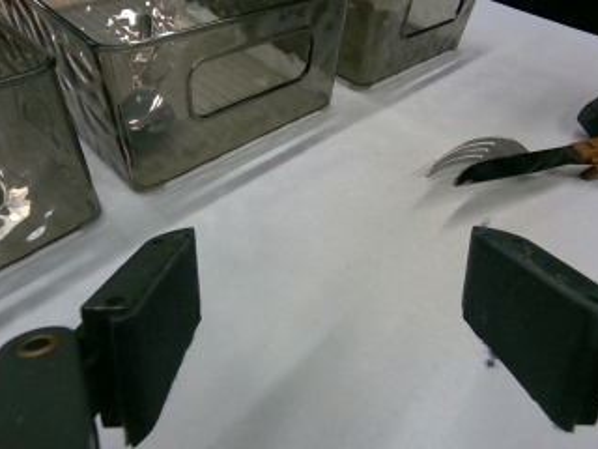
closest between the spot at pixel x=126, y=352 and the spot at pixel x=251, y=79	the spot at pixel x=126, y=352
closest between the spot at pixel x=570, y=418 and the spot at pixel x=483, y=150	the spot at pixel x=570, y=418
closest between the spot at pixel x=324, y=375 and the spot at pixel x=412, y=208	the spot at pixel x=324, y=375
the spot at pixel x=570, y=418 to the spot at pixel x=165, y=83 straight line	177 mm
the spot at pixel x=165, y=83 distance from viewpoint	176 mm
